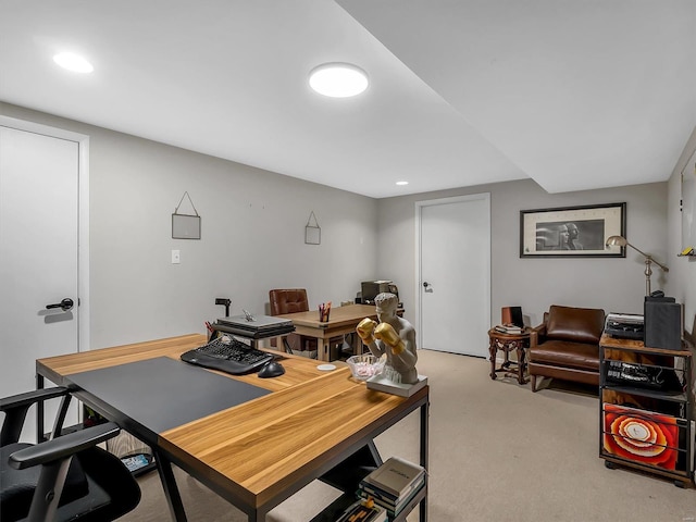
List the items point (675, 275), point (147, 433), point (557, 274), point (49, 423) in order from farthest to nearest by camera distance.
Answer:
1. point (557, 274)
2. point (675, 275)
3. point (49, 423)
4. point (147, 433)

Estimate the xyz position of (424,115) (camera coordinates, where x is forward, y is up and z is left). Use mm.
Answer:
(2391, 955, -504)

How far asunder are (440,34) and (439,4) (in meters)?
0.14

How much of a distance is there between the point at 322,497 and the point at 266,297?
230 centimetres

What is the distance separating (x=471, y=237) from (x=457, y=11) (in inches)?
153

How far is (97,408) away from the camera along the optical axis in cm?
127

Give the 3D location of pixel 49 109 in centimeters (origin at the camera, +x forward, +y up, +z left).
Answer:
(237, 99, 194)

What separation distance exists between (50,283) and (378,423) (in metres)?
2.59

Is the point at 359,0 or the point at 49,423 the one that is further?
the point at 49,423

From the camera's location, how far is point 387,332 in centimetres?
117

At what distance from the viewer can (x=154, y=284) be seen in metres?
2.99

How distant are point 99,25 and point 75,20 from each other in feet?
0.27

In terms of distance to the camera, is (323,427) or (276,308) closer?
(323,427)

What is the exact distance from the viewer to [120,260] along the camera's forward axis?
2779 millimetres

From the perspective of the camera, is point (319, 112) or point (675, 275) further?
point (675, 275)

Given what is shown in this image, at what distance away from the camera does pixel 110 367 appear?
164cm

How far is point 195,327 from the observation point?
10.7 feet

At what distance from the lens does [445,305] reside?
16.3 ft

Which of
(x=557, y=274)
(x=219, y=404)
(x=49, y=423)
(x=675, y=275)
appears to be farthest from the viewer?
(x=557, y=274)

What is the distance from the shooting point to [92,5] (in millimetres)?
1390

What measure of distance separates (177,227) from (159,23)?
76.1 inches

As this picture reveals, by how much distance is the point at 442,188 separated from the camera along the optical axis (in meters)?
4.83

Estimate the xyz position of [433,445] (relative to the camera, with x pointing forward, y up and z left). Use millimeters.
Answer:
(2426, -1231, -570)
